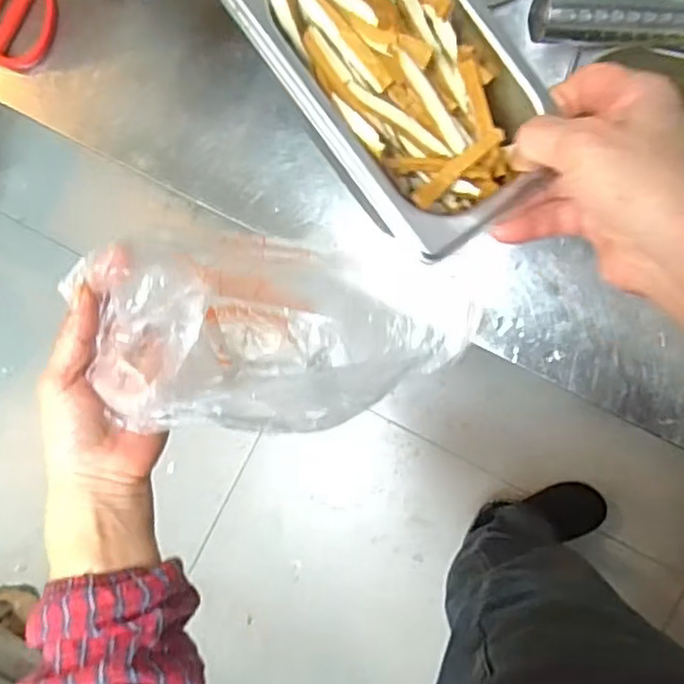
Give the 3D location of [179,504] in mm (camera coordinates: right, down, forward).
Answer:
(-316, 316, 1376)

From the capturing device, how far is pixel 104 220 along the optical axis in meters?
1.508

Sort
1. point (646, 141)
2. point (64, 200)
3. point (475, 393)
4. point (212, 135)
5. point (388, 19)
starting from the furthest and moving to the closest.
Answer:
point (64, 200)
point (475, 393)
point (212, 135)
point (388, 19)
point (646, 141)

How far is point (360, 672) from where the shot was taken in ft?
4.407

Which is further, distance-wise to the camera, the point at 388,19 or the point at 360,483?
the point at 360,483

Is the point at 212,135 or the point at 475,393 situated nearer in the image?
the point at 212,135

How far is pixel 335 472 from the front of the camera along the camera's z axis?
1.355 meters

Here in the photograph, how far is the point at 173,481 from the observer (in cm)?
138.2

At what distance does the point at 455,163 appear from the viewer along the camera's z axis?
350 millimetres

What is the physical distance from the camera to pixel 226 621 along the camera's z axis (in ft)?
4.539

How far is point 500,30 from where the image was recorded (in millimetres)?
553

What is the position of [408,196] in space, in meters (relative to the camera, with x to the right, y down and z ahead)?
(0.031, -0.069, 0.333)

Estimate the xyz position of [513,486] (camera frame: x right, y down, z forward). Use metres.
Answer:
(0.323, 0.273, 1.333)

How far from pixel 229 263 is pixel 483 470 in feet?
3.330

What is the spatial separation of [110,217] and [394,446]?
0.773 meters

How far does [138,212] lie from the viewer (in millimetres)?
1500

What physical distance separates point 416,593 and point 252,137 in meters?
1.019

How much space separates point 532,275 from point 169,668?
0.354 metres

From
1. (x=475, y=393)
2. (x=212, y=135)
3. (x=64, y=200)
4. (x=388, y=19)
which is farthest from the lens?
(x=64, y=200)

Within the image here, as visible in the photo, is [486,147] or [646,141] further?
[486,147]

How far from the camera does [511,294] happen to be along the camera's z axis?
522 mm

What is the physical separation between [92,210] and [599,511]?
1179 millimetres

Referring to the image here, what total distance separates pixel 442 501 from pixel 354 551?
7.78 inches
